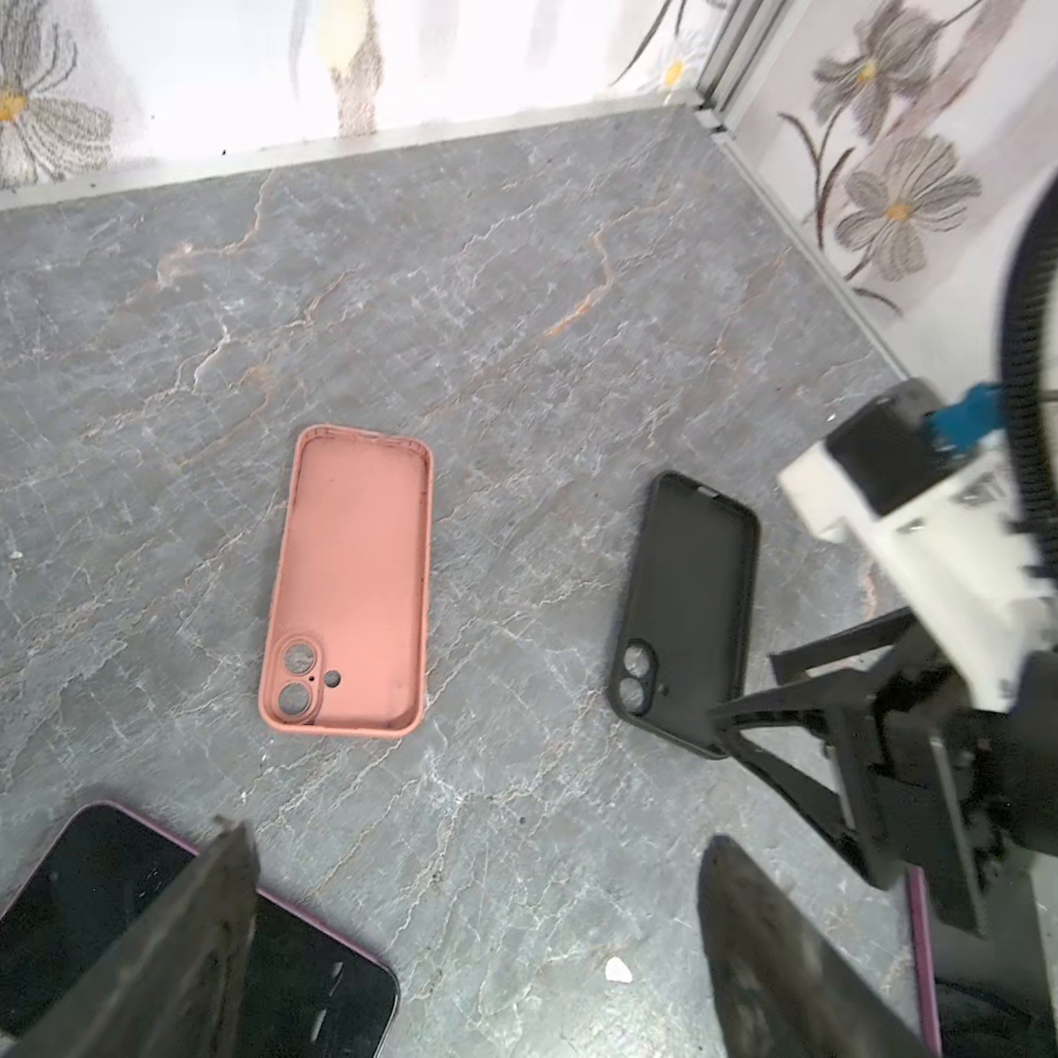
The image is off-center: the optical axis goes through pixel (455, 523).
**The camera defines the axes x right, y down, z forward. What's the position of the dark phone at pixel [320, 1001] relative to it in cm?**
(-6.2, 17.4, 22.9)

